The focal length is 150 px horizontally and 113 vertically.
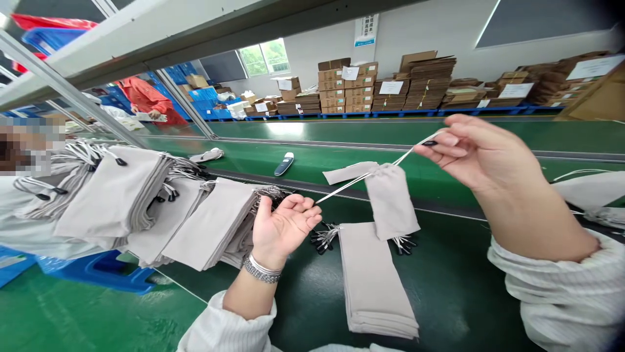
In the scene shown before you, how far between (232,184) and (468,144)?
372 mm

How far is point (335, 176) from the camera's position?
0.48m

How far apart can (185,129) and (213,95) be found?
342.9 centimetres

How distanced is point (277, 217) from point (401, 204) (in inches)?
7.73

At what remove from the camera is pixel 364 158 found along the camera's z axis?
0.59 meters

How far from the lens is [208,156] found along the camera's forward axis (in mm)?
738

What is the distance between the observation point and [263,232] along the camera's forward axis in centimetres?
23.5

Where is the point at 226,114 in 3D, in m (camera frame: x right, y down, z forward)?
(-2.353, -2.351, 4.383)

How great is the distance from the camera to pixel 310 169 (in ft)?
1.92

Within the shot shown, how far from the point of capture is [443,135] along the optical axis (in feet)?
0.62

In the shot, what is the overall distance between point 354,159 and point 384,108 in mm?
3115

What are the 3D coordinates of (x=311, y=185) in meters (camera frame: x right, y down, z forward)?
(0.008, 0.036, 0.483)

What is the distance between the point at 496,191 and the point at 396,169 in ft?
0.34

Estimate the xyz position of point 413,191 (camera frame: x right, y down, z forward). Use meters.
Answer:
(0.279, 0.052, 0.412)

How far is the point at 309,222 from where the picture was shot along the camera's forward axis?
258 millimetres

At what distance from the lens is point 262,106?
140.94 inches

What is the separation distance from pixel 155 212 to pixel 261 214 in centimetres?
22.1

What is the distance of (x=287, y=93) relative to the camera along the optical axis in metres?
3.45
